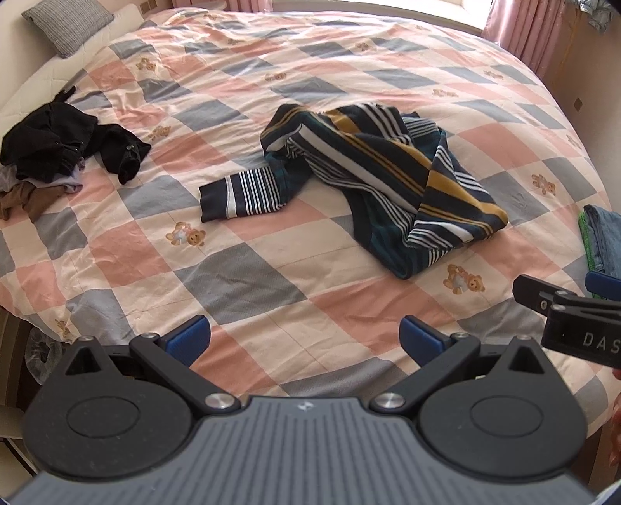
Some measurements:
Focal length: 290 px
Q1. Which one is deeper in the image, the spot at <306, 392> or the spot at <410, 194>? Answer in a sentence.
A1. Of the spot at <410, 194> and the spot at <306, 392>, the one with the larger depth is the spot at <410, 194>.

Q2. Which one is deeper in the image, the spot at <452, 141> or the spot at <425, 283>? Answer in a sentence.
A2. Of the spot at <425, 283> and the spot at <452, 141>, the one with the larger depth is the spot at <452, 141>.

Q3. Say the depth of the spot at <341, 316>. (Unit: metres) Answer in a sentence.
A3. The range from the camera to the spot at <341, 316> is 0.42 m.

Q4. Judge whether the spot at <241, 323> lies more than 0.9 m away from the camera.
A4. no

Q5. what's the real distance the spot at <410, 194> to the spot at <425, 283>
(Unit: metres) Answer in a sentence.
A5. Going straight from the spot at <410, 194> to the spot at <425, 283> covers 0.16 m.

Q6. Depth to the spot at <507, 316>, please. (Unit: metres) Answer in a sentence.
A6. Looking through the camera, the spot at <507, 316> is about 0.39 m away.

